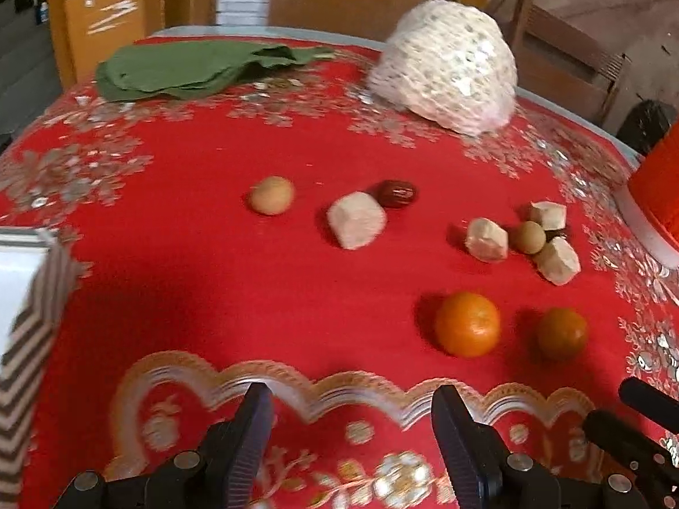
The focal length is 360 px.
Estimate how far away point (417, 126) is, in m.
0.30
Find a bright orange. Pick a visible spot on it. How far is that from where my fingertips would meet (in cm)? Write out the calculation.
Where the fingertips would meet: pixel (350, 401), depth ≈ 13.1 cm
Bright orange: pixel (466, 325), depth ≈ 17.0 cm
Ahead = object depth - fingertip depth = 17.0 - 13.1 = 3.9 cm
Right of the fingertips ≈ 5.7 cm
Down from the fingertips ≈ -2.6 cm
Total distance = √(ahead² + right² + down²) = √(3.9² + 5.7² + (-2.6)²) = 7.4 cm
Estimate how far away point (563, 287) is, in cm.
23.6
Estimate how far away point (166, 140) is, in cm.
23.6
